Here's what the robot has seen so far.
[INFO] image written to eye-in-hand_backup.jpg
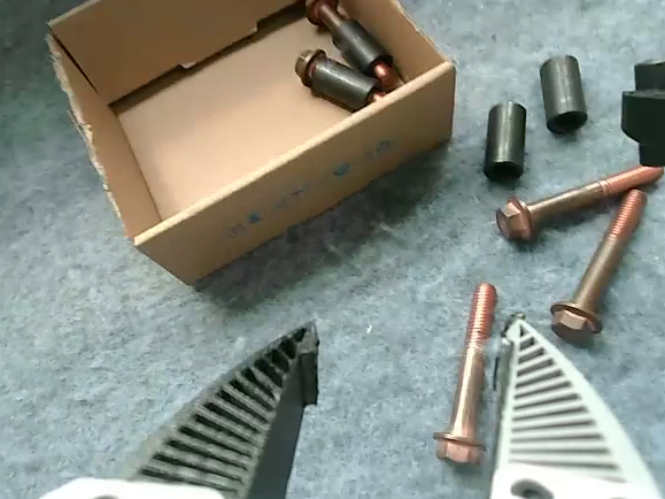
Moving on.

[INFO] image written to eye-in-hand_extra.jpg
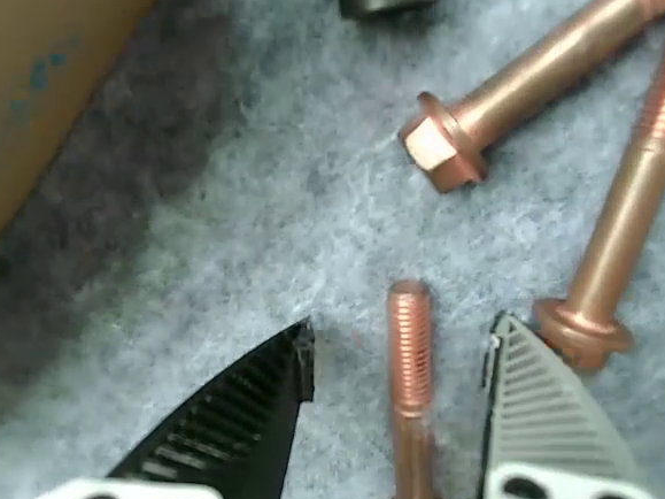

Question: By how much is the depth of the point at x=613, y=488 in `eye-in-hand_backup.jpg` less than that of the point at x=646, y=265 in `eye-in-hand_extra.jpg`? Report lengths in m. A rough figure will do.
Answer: 0.04 m

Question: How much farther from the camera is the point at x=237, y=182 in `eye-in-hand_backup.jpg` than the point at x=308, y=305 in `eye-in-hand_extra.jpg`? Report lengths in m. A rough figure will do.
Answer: 0.09 m

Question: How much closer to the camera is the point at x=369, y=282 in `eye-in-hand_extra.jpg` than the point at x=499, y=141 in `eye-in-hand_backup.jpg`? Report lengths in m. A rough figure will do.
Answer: 0.12 m

